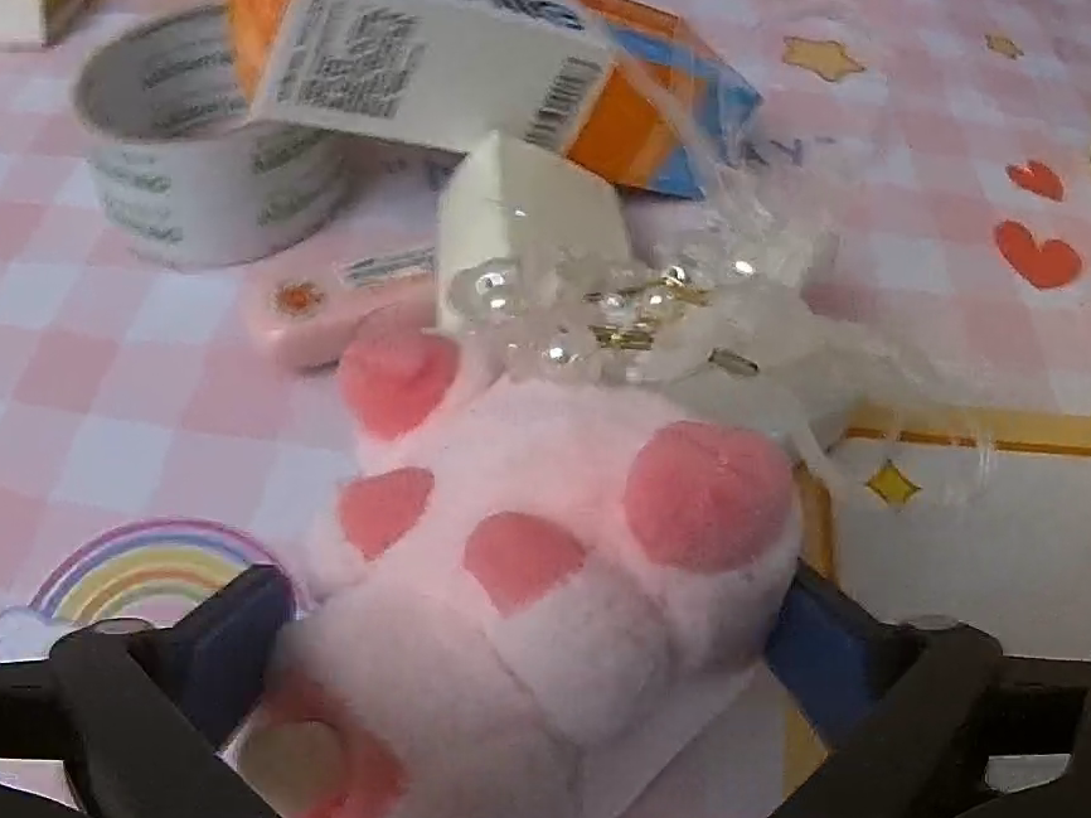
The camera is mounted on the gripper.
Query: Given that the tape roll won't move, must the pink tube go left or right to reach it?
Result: left
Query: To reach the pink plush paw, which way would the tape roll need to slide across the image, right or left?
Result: right
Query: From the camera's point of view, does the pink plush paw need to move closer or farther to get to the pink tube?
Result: farther
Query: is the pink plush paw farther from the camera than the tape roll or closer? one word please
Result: closer
